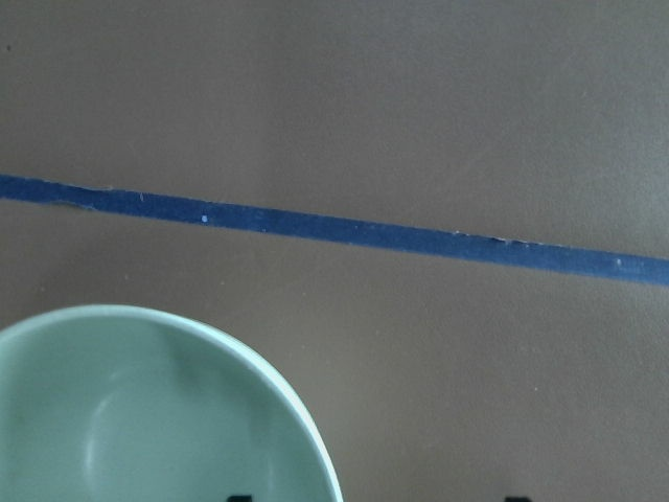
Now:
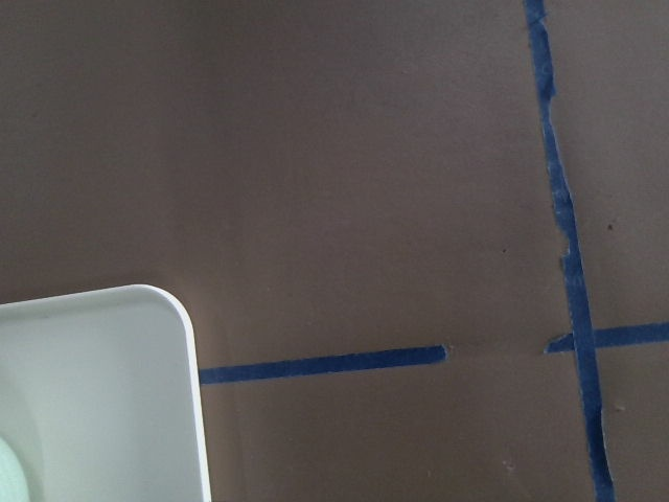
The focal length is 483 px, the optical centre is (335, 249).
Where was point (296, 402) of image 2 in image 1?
out of view
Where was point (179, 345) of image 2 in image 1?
out of view
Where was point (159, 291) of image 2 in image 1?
out of view
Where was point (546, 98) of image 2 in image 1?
out of view
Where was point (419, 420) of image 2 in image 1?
out of view
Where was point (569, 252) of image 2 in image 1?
out of view
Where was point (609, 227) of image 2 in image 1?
[10, 48]
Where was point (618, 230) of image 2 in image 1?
[18, 54]
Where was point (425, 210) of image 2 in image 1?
out of view
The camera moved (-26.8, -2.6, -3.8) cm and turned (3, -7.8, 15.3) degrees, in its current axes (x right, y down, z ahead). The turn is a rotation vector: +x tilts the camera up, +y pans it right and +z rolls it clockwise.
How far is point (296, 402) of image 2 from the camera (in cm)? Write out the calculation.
In image 1: out of view, so can't triangulate
Depth: about 28.6 cm
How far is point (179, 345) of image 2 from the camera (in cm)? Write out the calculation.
In image 1: out of view, so can't triangulate
Depth: about 29.9 cm
